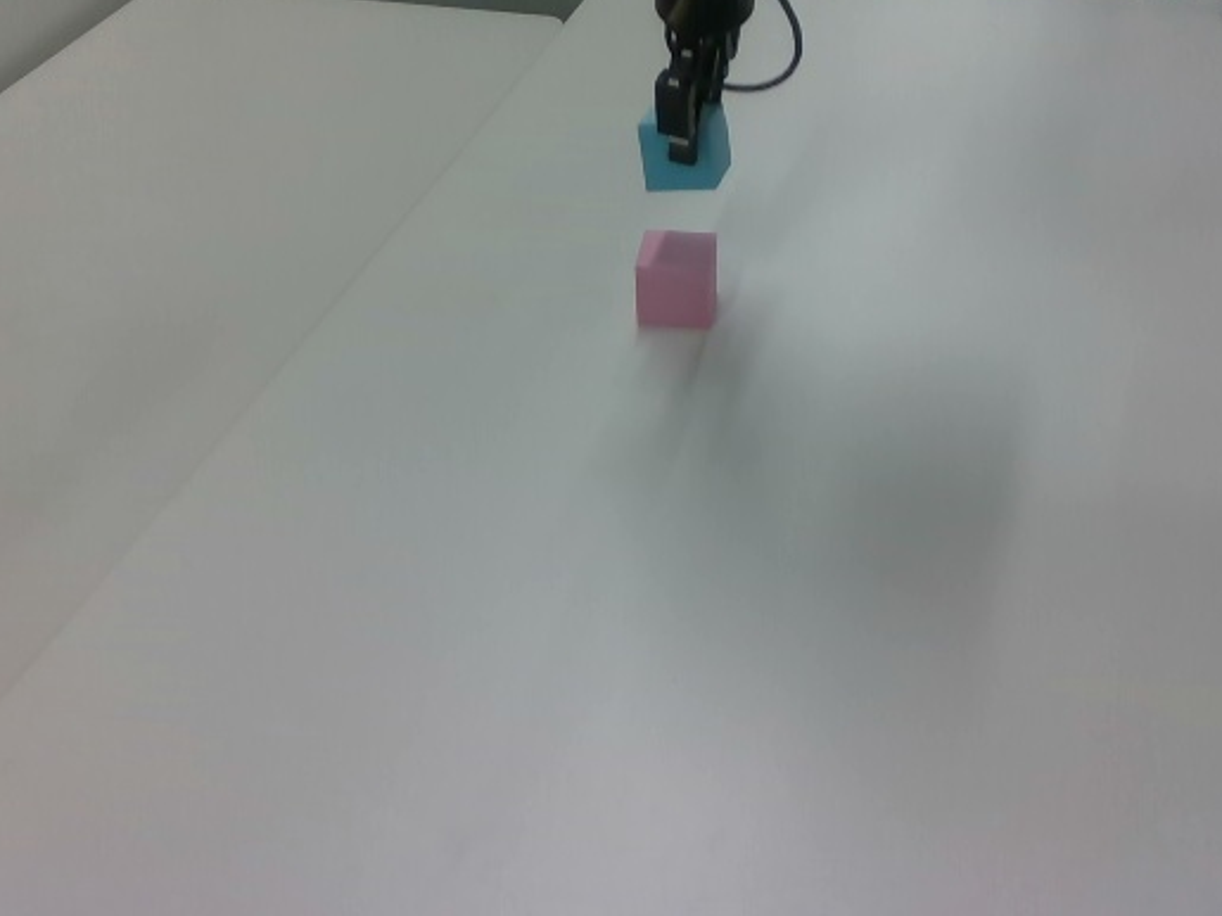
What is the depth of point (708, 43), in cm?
108.8
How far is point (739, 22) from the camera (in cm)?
106.6
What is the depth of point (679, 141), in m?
1.14
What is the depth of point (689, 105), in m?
1.08
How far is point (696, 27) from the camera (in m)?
1.06
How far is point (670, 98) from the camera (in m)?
1.08
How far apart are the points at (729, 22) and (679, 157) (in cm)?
12.9
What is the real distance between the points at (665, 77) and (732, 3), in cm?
7.1
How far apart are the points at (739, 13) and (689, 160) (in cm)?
14.0
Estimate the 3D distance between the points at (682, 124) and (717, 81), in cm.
8.6
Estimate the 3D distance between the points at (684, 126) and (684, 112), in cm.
1.6
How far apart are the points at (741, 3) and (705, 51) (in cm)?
4.9
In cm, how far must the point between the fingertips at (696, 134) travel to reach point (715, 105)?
3.1
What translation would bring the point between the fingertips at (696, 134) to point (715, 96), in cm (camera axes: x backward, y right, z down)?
-0.1, 1.6, -3.1
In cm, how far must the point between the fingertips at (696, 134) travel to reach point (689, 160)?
3.6
